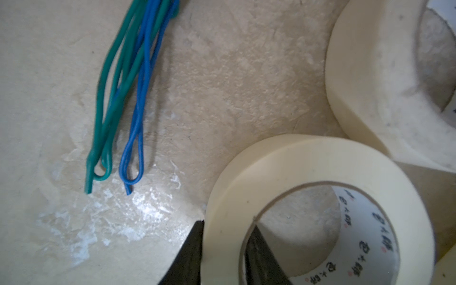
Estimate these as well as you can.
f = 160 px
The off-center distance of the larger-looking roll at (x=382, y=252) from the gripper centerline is 0.081 metres right.
